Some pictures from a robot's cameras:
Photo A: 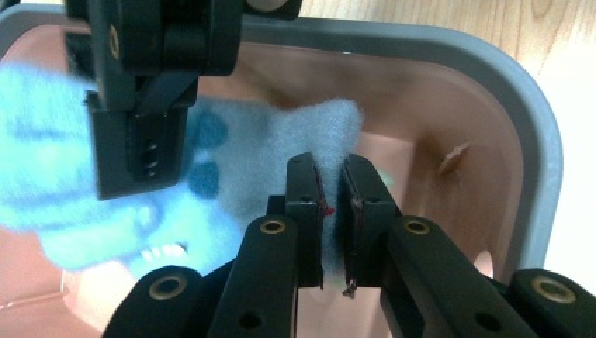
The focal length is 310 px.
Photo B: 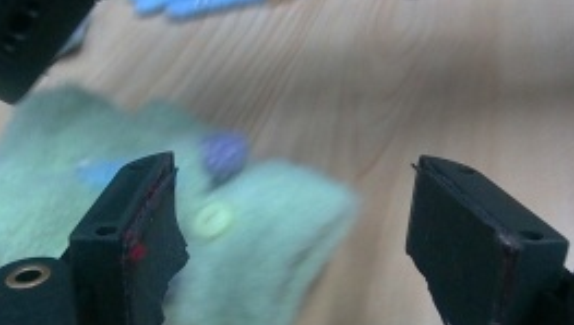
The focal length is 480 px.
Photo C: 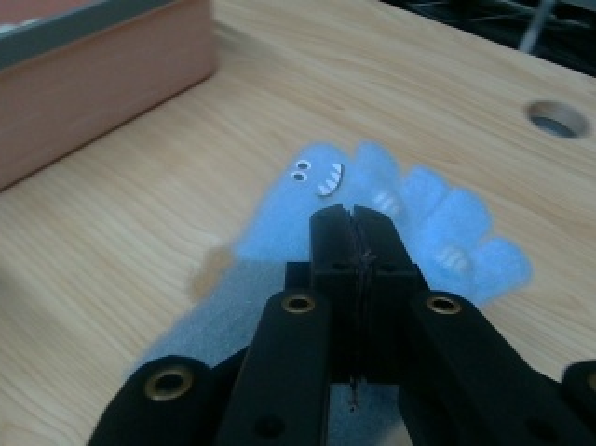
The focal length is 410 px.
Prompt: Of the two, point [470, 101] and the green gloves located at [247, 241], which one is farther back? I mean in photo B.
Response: point [470, 101]

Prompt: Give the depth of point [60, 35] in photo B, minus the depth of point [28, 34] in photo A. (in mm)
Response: -58

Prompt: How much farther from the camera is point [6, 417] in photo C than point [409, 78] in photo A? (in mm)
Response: 78

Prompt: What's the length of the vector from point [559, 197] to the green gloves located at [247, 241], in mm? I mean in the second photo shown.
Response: 106

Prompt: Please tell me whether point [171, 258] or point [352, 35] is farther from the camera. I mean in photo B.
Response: point [352, 35]

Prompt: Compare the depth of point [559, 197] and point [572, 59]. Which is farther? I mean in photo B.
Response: point [572, 59]

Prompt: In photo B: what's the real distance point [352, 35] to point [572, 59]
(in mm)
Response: 98

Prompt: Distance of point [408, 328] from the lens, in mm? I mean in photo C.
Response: 71

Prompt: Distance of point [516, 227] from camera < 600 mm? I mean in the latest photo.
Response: Yes.

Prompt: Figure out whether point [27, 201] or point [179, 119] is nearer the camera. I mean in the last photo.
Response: point [27, 201]

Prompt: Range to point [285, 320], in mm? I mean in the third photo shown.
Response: 68

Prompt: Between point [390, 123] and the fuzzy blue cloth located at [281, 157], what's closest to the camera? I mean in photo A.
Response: fuzzy blue cloth located at [281, 157]

